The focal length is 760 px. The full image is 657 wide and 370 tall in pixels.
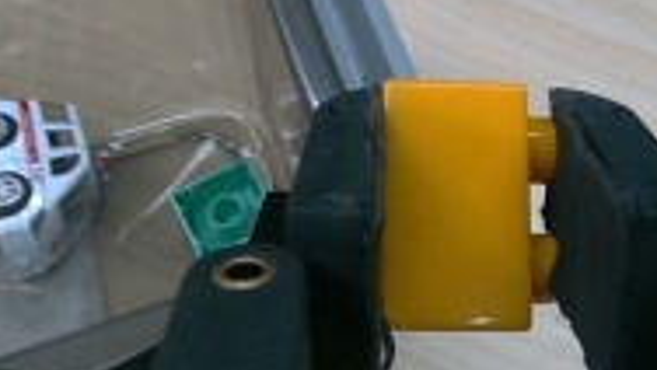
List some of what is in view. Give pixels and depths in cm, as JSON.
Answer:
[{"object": "orange-yellow toy brick", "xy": [459, 204], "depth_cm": 10.2}]

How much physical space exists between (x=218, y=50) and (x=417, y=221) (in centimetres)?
21.9

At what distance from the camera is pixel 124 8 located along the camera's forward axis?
28.5 centimetres

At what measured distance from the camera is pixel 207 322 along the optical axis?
0.219ft

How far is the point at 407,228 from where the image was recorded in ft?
0.338

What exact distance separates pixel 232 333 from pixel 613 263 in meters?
0.039

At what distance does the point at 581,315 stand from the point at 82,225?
0.247 meters

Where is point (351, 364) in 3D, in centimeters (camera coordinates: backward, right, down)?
(-8.0, 0.3, 1.8)

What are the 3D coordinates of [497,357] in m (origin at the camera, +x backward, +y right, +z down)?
(-0.275, 0.061, 0.061)

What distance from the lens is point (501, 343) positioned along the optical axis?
0.277m

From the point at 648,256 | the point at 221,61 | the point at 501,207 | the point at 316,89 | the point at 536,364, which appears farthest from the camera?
the point at 221,61

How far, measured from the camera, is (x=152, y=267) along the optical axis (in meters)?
0.303

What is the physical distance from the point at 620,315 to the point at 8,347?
26.5cm

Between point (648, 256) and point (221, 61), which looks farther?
point (221, 61)

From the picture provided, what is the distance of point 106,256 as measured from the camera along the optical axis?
30.7cm

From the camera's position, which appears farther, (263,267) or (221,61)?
(221,61)

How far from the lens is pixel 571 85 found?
32.6 cm

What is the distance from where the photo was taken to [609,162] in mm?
82
